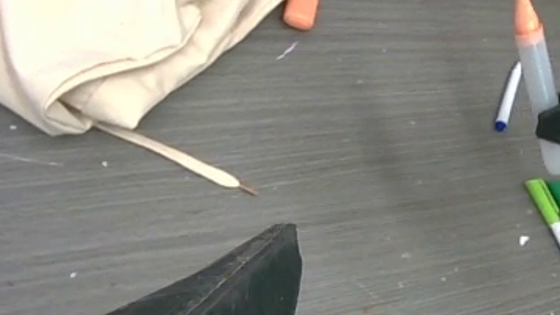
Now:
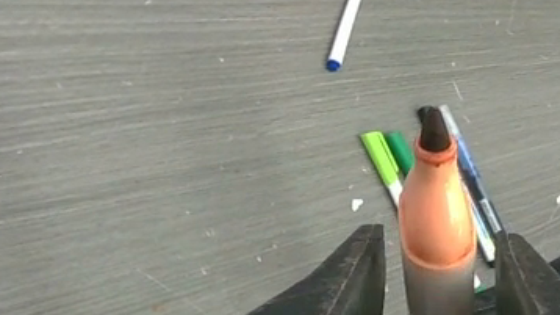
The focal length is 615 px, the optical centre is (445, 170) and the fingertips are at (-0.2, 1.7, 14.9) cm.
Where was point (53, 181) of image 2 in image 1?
[295, 209]
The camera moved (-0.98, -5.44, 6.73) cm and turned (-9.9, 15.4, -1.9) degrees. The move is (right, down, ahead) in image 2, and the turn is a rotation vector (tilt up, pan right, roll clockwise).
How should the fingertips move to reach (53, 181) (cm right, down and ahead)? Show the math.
In image 1: (295, 209)
Lens distortion: small
Without the rotation = (295, 209) rotated by (9.9, -15.4, 1.9) degrees = (101, 92)
Disparity in y = 92 − 181 = -89 px
Pixels from centre = 92 − 170 = -78 px
Depth = (focal length × move down − pixels from centre × move ahead) / disparity = (615 × (-5.44) − (-78) × 6.73) / (-89) = (-3345.6 − (-524.94)) / (-89) = -2820.66 / (-89) = 31.7 cm
Right of the camera ≈ -20.5 cm
Down from the camera ≈ 0.6 cm
Offset = (right, down, depth) − fingertips = (-20.5, 0.6, 31.7) − (-0.2, 1.7, 14.9) = (-20.3, -1.1, 16.8) cm
Would the fingertips close on that exact spot? no
